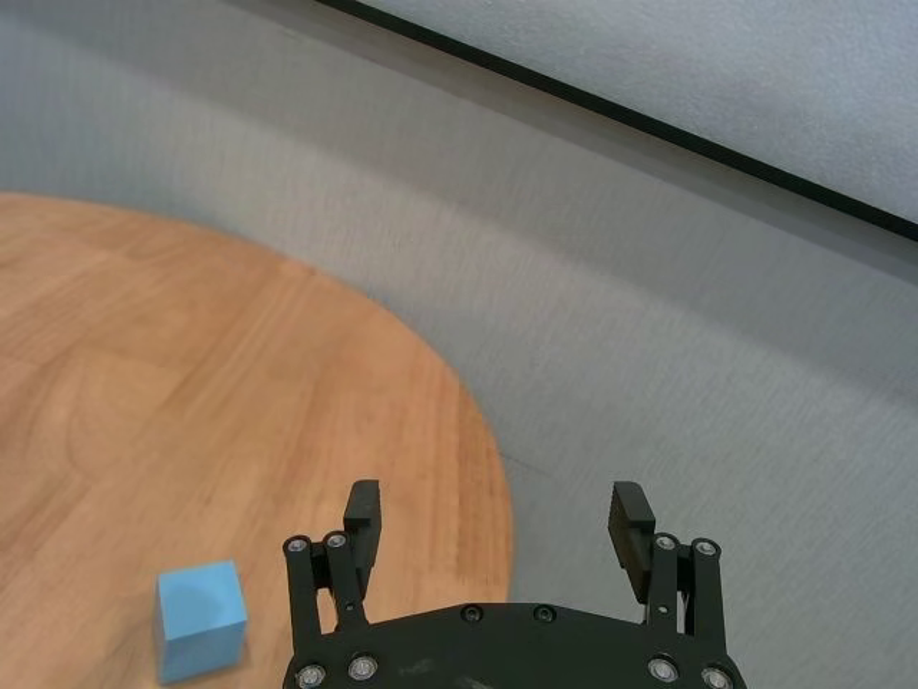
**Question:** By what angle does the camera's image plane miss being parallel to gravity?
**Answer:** 27°

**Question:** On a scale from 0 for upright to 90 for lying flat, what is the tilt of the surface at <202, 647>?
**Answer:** 2°

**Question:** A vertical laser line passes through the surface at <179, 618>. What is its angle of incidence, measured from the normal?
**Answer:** 1°

